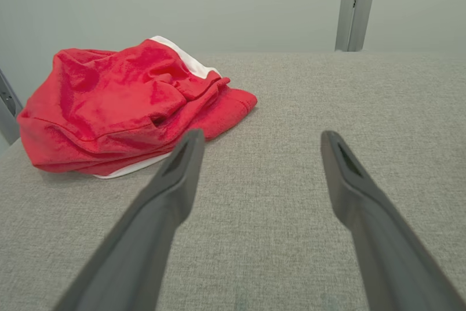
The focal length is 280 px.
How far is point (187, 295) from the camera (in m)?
0.164
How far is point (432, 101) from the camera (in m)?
0.293
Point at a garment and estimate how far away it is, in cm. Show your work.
Position in the image: (118, 102)
Edges: (19, 123), (244, 91)
Size in the image = √((244 - 19)² + (123 - 91)²) = 227 px
Real size ≈ 19.5 cm
Depth = focal length × real size / size in the image = 280 × 19.5 / 227 = 24.1 cm
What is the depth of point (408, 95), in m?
0.304
